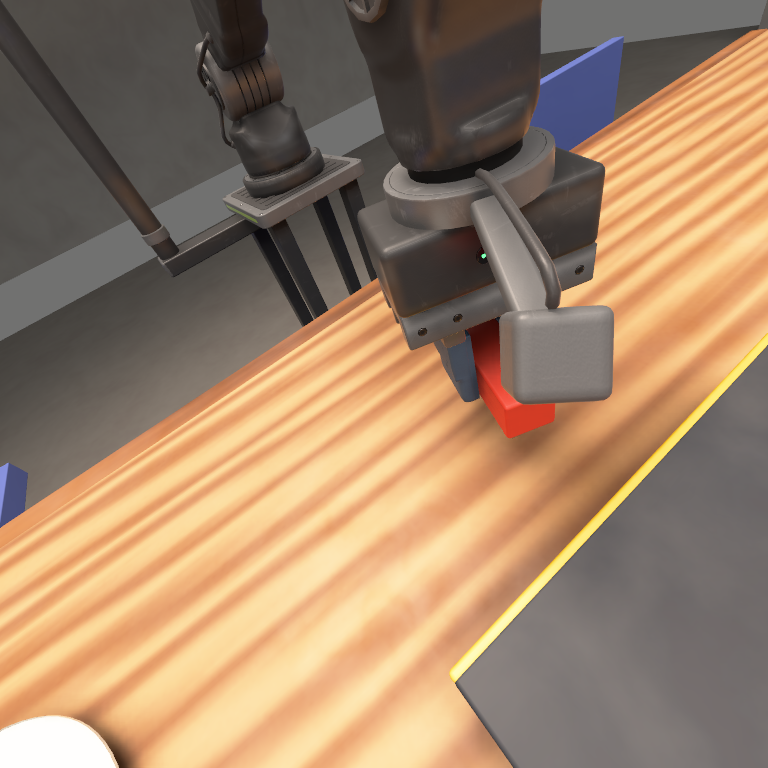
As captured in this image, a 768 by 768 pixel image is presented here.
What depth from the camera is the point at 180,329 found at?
236.8cm

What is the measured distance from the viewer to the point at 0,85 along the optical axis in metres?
3.69

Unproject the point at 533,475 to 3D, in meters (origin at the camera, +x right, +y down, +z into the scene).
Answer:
(0.093, 0.057, 0.238)

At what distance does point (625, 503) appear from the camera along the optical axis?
161mm

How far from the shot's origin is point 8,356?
285.0cm

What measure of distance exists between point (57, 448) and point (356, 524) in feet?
7.52

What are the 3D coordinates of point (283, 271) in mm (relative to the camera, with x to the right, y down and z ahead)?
(-199, -222, 752)

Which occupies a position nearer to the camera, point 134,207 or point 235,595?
point 235,595

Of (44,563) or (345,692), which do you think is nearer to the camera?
(345,692)

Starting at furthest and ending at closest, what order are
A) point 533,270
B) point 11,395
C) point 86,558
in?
1. point 11,395
2. point 86,558
3. point 533,270

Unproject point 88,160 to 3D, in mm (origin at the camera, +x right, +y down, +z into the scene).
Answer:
(-384, -290, 494)

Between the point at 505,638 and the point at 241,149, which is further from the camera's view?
the point at 241,149

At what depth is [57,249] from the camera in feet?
14.72

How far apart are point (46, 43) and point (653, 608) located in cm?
601.6

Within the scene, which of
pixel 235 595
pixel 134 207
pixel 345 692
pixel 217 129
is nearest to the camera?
pixel 345 692

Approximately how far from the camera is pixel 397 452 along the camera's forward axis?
277 mm

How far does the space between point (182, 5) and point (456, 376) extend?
6108 mm

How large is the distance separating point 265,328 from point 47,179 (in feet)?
13.64

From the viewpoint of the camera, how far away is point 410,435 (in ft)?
0.93

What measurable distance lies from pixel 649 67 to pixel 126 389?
4.66m

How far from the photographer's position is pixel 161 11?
13.349 feet

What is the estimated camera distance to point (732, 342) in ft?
0.86

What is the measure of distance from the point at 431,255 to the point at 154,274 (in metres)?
3.68
